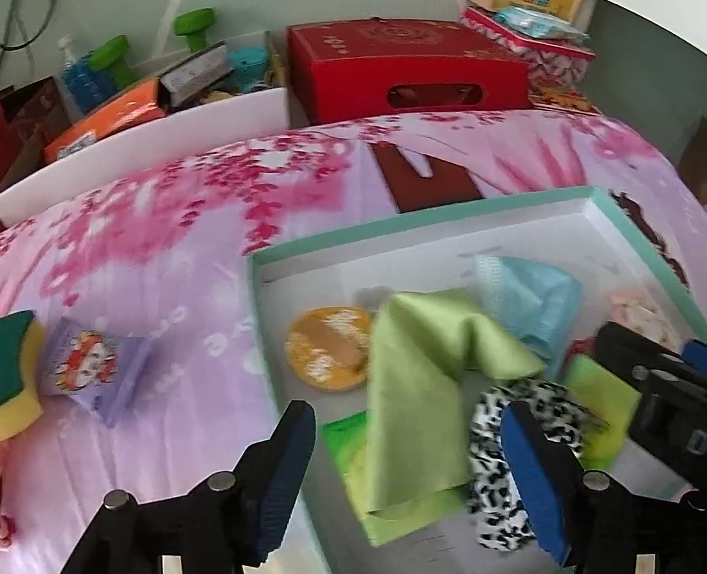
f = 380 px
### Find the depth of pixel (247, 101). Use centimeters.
Approximately 35.8 cm

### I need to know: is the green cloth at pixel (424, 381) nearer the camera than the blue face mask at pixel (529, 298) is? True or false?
True

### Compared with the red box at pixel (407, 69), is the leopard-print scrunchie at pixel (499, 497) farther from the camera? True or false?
False

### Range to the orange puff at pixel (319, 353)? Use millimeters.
Approximately 198 mm

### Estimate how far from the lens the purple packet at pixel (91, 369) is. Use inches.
Approximately 7.3 in

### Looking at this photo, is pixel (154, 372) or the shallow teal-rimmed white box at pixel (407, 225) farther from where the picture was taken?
The shallow teal-rimmed white box at pixel (407, 225)

